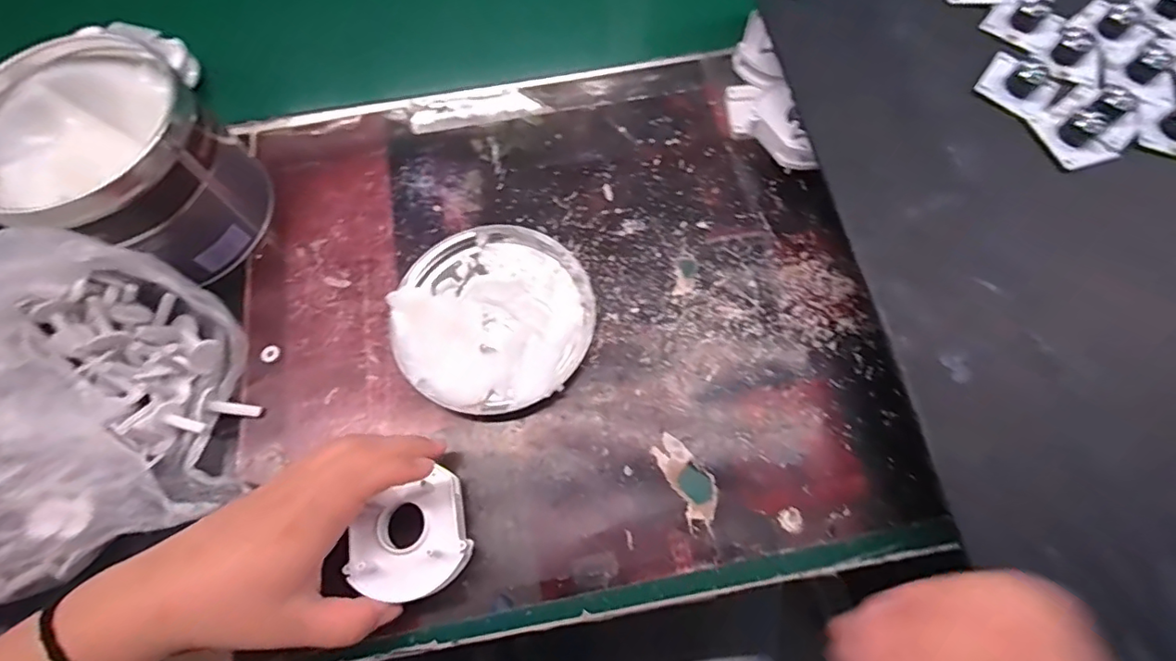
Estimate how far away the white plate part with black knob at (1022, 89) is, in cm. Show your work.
Edge pixels: (988, 66), (1051, 103)
Real size ≈ 4.8 cm
Size in the image = √((1051 - 988)² + (103 - 66)²) = 73 px
Focal length ≈ 550 px
Depth = focal length · real size / size in the image = 550 · 4.8 / 73 = 36.2 cm
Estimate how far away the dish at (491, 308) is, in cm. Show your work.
Edge pixels: (389, 318), (596, 318)
Real size ≈ 13.4 cm
Size in the image = 596 - 389 = 207 px
Depth = focal length · real size / size in the image = 550 · 13.4 / 207 = 35.6 cm
